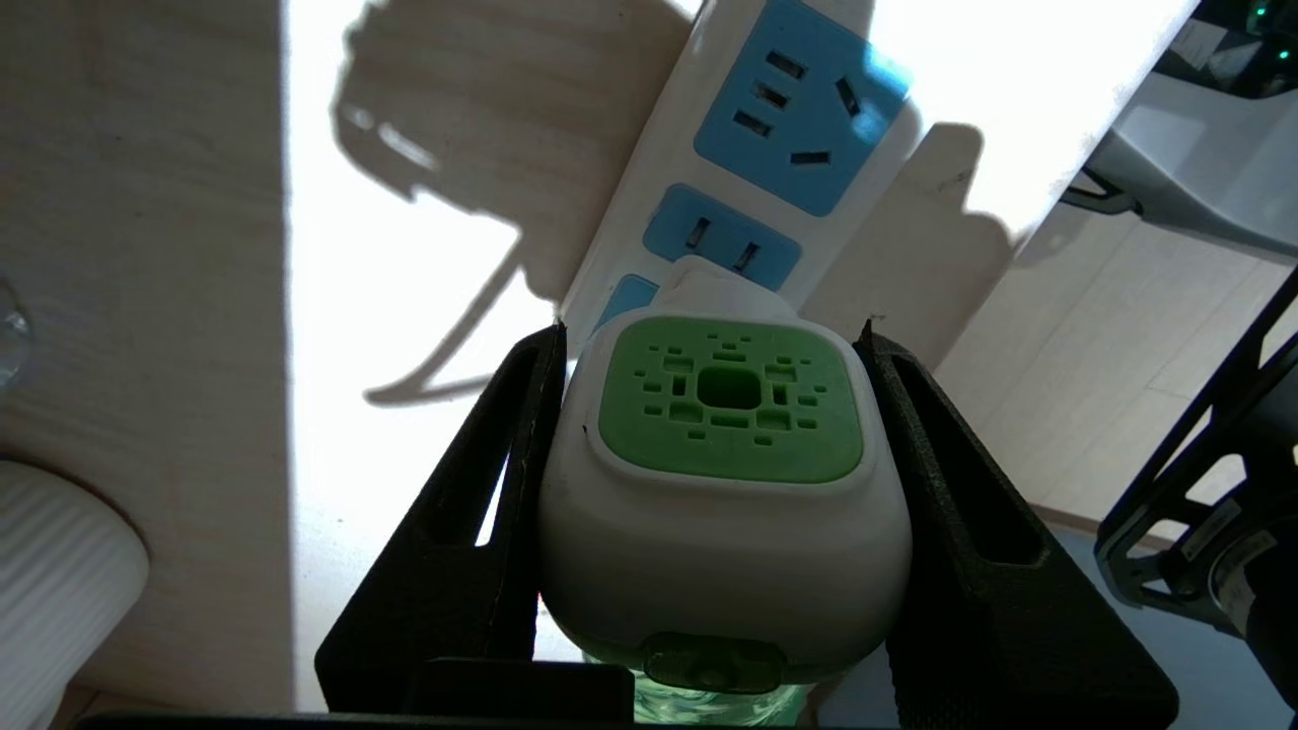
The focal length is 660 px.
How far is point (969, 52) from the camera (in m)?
0.15
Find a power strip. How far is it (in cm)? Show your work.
Position in the image: (777, 143)
Opposite edges: (639, 141), (847, 241)
Span in the image = √((847 − 639)² + (241 − 141)²) = 231 px
Actual span ≈ 6.3 cm
Depth = focal length × actual span ÷ span in the image = 660 × 6.3 ÷ 231 = 18.0 cm
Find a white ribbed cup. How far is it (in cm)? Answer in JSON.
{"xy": [74, 561], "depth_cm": 25.3}
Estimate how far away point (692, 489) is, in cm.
7.8
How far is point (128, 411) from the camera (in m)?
0.24
